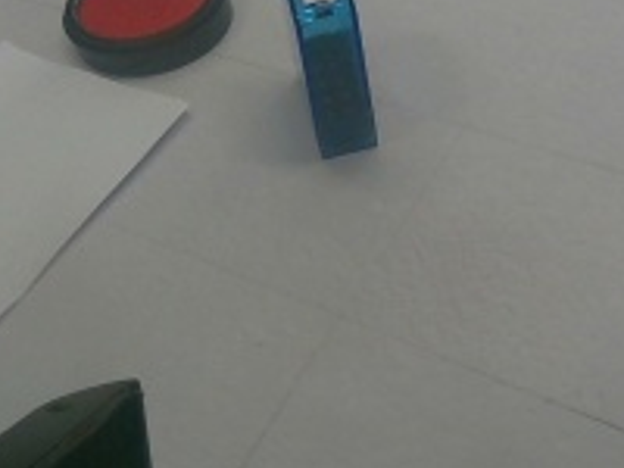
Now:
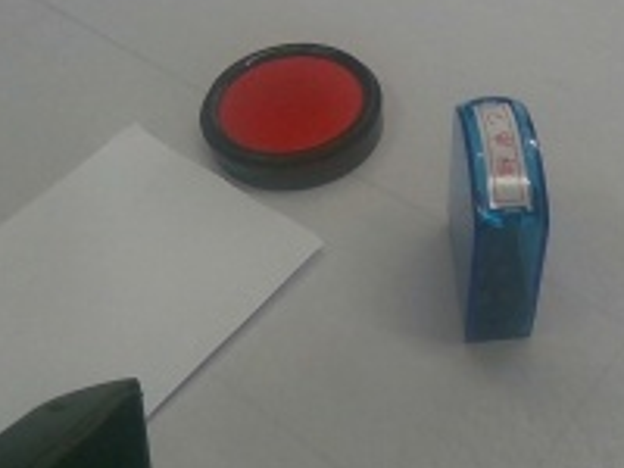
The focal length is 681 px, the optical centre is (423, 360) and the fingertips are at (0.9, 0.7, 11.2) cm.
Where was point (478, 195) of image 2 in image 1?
[294, 4]
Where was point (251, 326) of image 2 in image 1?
[132, 179]
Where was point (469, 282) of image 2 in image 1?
[310, 103]
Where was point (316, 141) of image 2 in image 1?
[172, 22]
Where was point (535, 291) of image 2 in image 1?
[367, 94]
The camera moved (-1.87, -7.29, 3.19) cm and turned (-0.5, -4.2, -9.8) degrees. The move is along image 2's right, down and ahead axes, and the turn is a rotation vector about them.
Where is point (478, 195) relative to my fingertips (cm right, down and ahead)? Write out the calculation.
Same point in image 1: (294, 4)
Lens distortion: small
With the camera's turn undone = (294, 4) rotated by (0.5, 4.2, 9.8) degrees = (407, -13)
Shift in y = -13 - 195 = -208 px
Pixels from centre = -13 - 360 = -373 px
Depth = (focal length × move down - pixels from centre × move ahead) / shift = (681 × (-7.29) - (-373) × 3.19) / (-208) = (-4964.49 - (-1189.87)) / (-208) = -3774.62 / (-208) = 18.1 cm
Right of the camera = (x - centre x) × depth / focal length = (478 - 423) × 18.1 / 681 = 1.5 cm
Down from the camera = (y - centre y) × depth / focal length = (195 - 360) × 18.1 / 681 = -4.4 cm
From the fingertips = (right, down, depth) - fingertips = (1.5, -4.4, 18.1) - (0.9, 0.7, 11.2) = (0.6, -5.1, 6.9) cm
Would the fingertips close on that exact spot? no
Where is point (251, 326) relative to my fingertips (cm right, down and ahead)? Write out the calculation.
Same point in image 1: (132, 179)
Lens distortion: small
With the camera's turn undone = (132, 179) rotated by (0.5, 4.2, 9.8) degrees = (223, 136)
Shift in y = 136 - 326 = -190 px
Pixels from centre = 136 - 360 = -224 px
Depth = (focal length × move down - pixels from centre × move ahead) / shift = (681 × (-7.29) - (-224) × 3.19) / (-190) = (-4964.49 - (-714.56)) / (-190) = -4249.93 / (-190) = 22.4 cm
Right of the camera = (x - centre x) × depth / focal length = (251 - 423) × 22.4 / 681 = -5.7 cm
Down from the camera = (y - centre y) × depth / focal length = (326 - 360) × 22.4 / 681 = -1.1 cm
From the fingertips = (right, down, depth) - fingertips = (-5.7, -1.1, 22.4) - (0.9, 0.7, 11.2) = (-6.6, -1.8, 11.2) cm
Would the fingertips close on that exact spot? no
